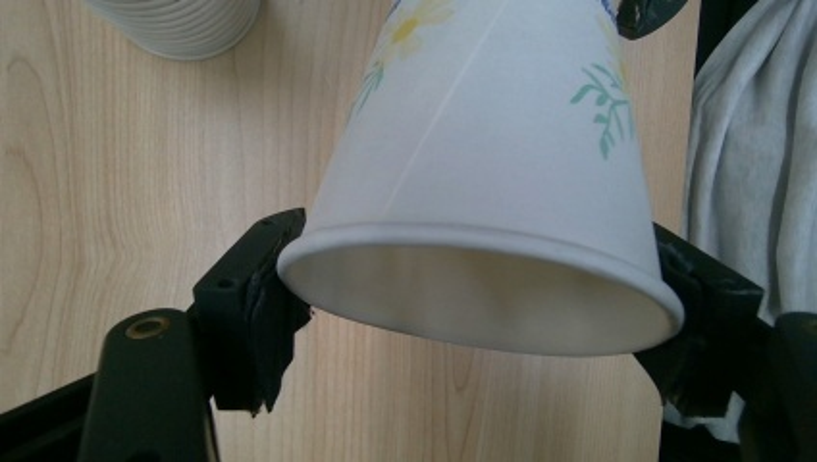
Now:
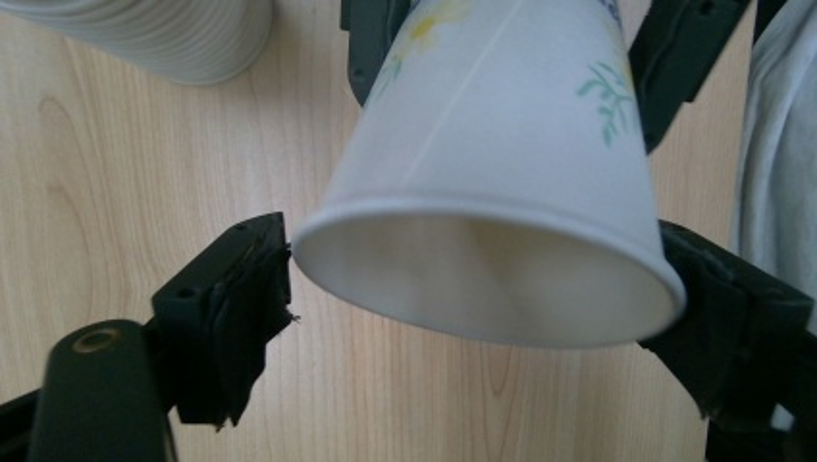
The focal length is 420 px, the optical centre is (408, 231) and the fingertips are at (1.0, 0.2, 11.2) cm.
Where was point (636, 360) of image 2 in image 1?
[594, 362]
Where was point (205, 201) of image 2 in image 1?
[175, 175]
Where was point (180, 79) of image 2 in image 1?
[162, 52]
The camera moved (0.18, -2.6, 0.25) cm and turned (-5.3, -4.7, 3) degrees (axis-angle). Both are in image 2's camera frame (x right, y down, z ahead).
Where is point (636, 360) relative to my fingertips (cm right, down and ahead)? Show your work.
Same point in image 1: (594, 362)
Lens distortion: small
With the camera's turn undone = (594, 362) rotated by (5.3, 4.7, -3) degrees = (638, 314)
Parallax in y = 314 − 360 = -46 px
Pixels from centre = 314 − 231 = 83 px
Depth = (focal length × move down − pixels from centre × move ahead) ÷ parallax = (420 × (-2.6) − 83 × 0.25) ÷ (-46) = (-1092 − 20.75) ÷ (-46) = -1112.75 ÷ (-46) = 24.2 cm
Right of the camera ≈ 13.3 cm
Down from the camera ≈ 7.5 cm
From the fingertips = (right, down, depth) − fingertips = (13.3, 7.5, 24.2) − (1.0, 0.2, 11.2) = (12.3, 7.3, 13.0) cm
Between the fingers? no
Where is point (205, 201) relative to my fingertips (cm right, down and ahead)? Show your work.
Same point in image 1: (175, 175)
Lens distortion: small
With the camera's turn undone = (175, 175) rotated by (5.3, 4.7, -3) degrees = (212, 149)
Parallax in y = 149 − 201 = -52 px
Pixels from centre = 149 − 231 = -82 px
Depth = (focal length × move down − pixels from centre × move ahead) ÷ parallax = (420 × (-2.6) − (-82) × 0.25) ÷ (-52) = (-1092 − (-20.5)) ÷ (-52) = -1071.5 ÷ (-52) = 20.6 cm
Right of the camera = (x − centre x) × depth ÷ focal length = (205 − 408) × 20.6 ÷ 420 = -10.0 cm
Down from the camera = (y − centre y) × depth ÷ focal length = (201 − 231) × 20.6 ÷ 420 = -1.5 cm
From the fingertips = (right, down, depth) − fingertips = (-10.0, -1.5, 20.6) − (1.0, 0.2, 11.2) = (-11.0, -1.7, 9.4) cm
Between the fingers? no
